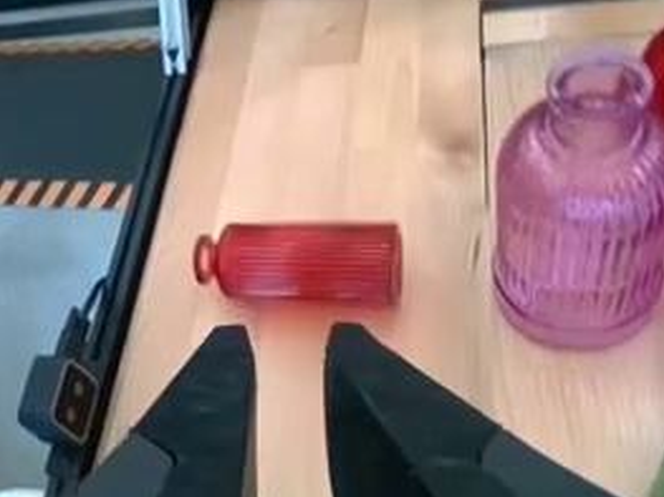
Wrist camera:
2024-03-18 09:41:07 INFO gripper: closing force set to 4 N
> Quick sanity check: the spot at pixel (243, 205) more than 0.5 metres out from the camera? True or false?
true
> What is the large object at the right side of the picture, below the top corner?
A pink glass vase
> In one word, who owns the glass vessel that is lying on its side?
Unknown
> is the spot at pixel (432, 142) further away than 0.3 metres from cam
True or false?
true
> i need the depth for the red bottle vase near (304, 266)
Answer in meters.
0.510
> Which one is more distant from the lens: the spot at pixel (261, 470) or the spot at pixel (256, 157)?
spot at pixel (256, 157)
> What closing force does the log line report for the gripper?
4 N
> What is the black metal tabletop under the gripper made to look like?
It's light wood, not black metal
